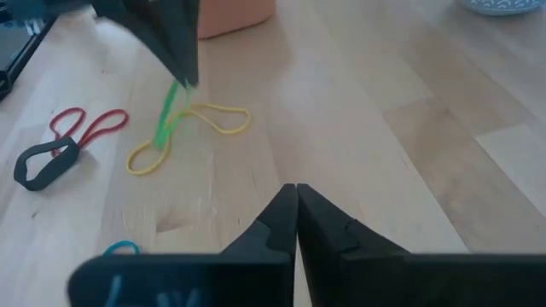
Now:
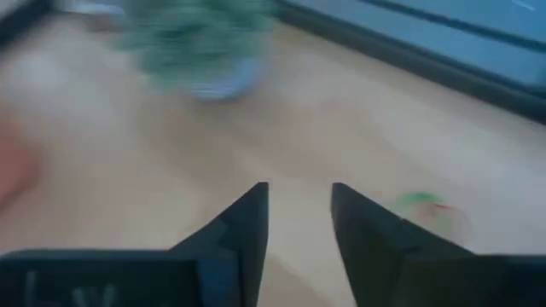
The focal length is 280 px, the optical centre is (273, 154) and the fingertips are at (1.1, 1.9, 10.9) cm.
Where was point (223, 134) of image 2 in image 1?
[479, 41]
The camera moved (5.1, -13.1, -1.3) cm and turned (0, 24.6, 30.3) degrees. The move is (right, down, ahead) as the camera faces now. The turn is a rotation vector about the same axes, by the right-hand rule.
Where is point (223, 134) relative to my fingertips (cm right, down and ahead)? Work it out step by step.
Same point in image 1: (479, 41)
Lens distortion: small
Corrected for the turn = (479, 41) rotated by (0, -24.6, -30.3) degrees = (268, 9)
Disparity in y = 9 - 134 = -125 px
Pixels from centre = 9 - 154 = -145 px
Depth = (focal length * move down - pixels from centre * move ahead) / disparity = (280 * (-13.1) - (-145) * (-1.3)) / (-125) = (-3668 - 188.5) / (-125) = -3856.5 / (-125) = 30.9 cm
Right of the camera = (x - centre x) * depth / focal length = (223 - 273) * 30.9 / 280 = -5.5 cm
Down from the camera = (y - centre y) * depth / focal length = (134 - 154) * 30.9 / 280 = -2.2 cm
From the fingertips = (right, down, depth) - fingertips = (-5.5, -2.2, 30.9) - (1.1, 1.9, 10.9) = (-6.6, -4.1, 20.0) cm
Between the fingers? no
